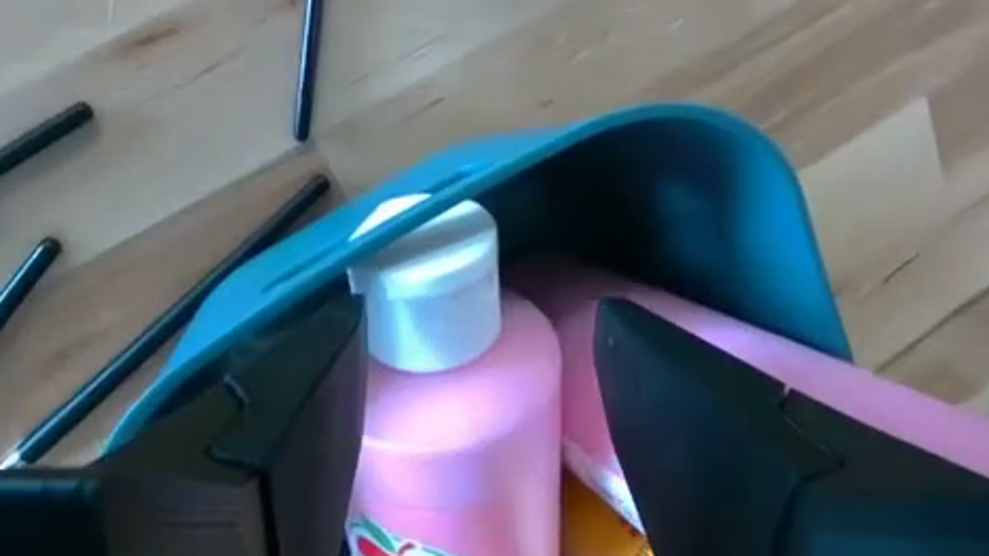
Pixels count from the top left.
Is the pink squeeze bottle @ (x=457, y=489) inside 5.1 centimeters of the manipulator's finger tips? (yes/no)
Yes
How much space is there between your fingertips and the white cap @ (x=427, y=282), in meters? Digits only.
0.011
